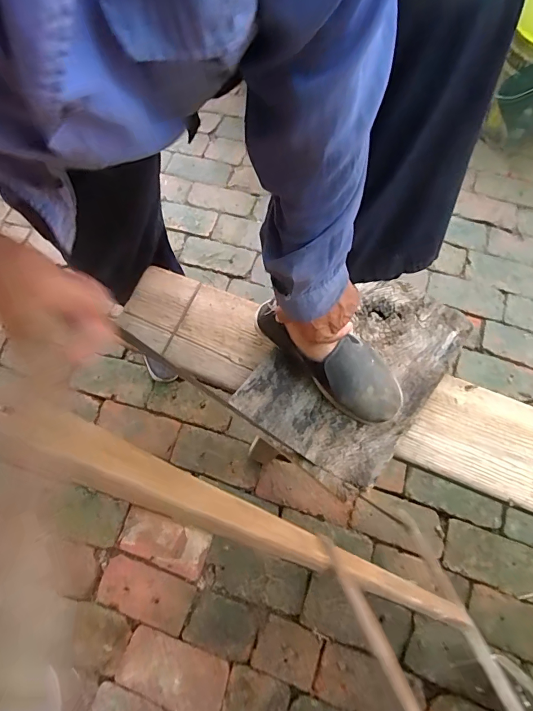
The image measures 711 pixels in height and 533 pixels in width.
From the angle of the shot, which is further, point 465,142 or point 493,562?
point 493,562

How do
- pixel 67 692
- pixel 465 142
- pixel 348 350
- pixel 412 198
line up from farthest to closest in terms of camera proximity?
1. pixel 67 692
2. pixel 348 350
3. pixel 412 198
4. pixel 465 142

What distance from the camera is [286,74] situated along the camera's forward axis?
279 millimetres

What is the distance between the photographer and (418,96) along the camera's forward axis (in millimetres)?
320

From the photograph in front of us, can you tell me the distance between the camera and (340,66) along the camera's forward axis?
248 mm

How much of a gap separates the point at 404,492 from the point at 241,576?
46.1 centimetres

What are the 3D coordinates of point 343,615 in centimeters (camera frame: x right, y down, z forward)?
(18.1, 60.4, 98.1)

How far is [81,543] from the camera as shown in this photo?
106.2 centimetres

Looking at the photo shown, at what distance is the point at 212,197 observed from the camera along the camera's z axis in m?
1.416

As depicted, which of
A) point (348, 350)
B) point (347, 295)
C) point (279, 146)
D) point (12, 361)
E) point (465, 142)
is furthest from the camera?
point (12, 361)

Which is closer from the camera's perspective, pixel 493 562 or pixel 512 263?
pixel 493 562

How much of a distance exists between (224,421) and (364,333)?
59.6cm

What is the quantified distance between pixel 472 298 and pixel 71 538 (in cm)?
134.9

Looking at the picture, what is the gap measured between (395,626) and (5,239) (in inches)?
43.14

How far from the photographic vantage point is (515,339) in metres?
1.223

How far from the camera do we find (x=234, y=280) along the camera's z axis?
1288 mm

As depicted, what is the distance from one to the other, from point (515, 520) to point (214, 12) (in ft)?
4.030

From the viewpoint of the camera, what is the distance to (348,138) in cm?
29.8

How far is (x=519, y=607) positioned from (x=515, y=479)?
60.7cm

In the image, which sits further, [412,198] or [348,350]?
[348,350]

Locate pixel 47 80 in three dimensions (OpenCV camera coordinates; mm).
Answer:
(-97, -121, 176)

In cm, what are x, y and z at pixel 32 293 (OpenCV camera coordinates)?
(-16.7, -4.5, 29.1)

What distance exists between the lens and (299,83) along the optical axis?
27.2 cm
